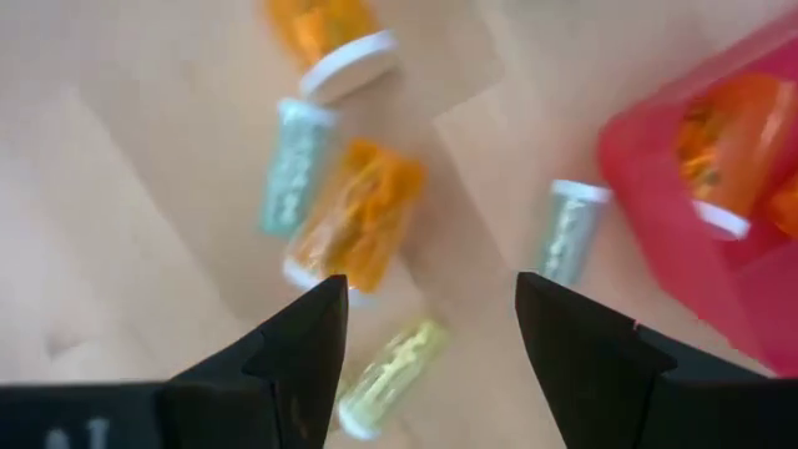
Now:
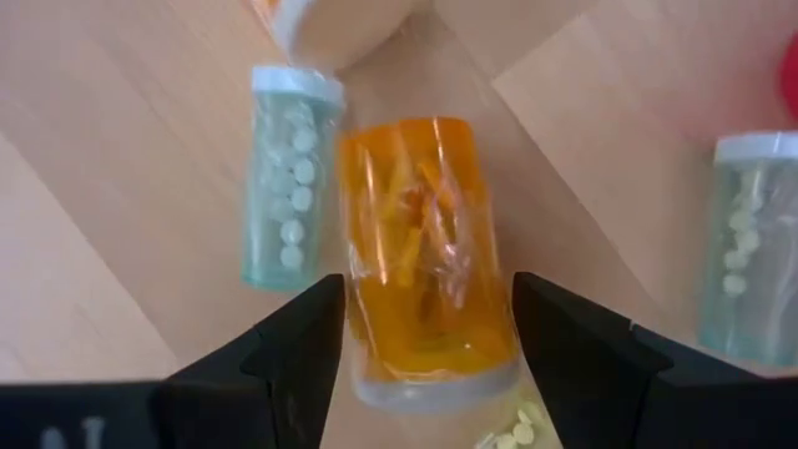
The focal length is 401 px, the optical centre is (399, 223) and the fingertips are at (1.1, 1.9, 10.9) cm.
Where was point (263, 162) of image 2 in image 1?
[278, 155]
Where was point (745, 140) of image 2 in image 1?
[567, 183]
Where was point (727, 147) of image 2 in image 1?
[557, 184]
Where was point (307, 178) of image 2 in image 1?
[304, 167]
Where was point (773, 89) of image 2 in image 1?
[593, 155]
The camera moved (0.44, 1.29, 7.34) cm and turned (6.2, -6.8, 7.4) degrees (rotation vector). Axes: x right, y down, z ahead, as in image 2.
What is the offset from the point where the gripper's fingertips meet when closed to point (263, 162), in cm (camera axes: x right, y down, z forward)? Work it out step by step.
Match in image 1: (278, 155)
Lens distortion: small
With the camera's turn undone = (278, 155) rotated by (-6.2, 6.8, -7.4) degrees = (325, 213)
Shift in x = 325 - 263 = 62 px
Pixels from centre = 325 - 399 = -74 px
Depth = (focal length · move right - pixels from centre · move ahead) / shift = (401 · 0.44 - (-74) · 7.34) / 62 = (176.44 - (-543.16)) / 62 = 719.6 / 62 = 11.6 cm
Right of the camera = (x - centre x) · depth / focal length = (263 - 399) · 11.6 / 401 = -3.9 cm
Down from the camera = (y - centre y) · depth / focal length = (162 - 223) · 11.6 / 401 = -1.8 cm
From the fingertips = (right, down, depth) - fingertips = (-3.9, -1.8, 11.6) - (1.1, 1.9, 10.9) = (-5.0, -3.7, 0.7) cm
Would the fingertips close on that exact spot? no
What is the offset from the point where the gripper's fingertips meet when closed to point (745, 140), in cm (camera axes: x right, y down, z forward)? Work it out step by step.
Match in image 1: (567, 183)
Lens distortion: small
With the camera's turn undone = (567, 183) rotated by (-6.2, 6.8, -7.4) degrees = (620, 200)
Shift in x = 620 - 745 = -125 px
Pixels from centre = 620 - 399 = 221 px
Depth = (focal length · move right - pixels from centre · move ahead) / shift = (401 · 0.44 - 221 · 7.34) / (-125) = (176.44 - 1622.14) / (-125) = -1445.7 / (-125) = 11.6 cm
Right of the camera ≈ 10.2 cm
Down from the camera ≈ -2.4 cm
From the fingertips = (right, down, depth) - fingertips = (10.2, -2.4, 11.6) - (1.1, 1.9, 10.9) = (9.1, -4.3, 0.7) cm
Would the fingertips close on that exact spot? no
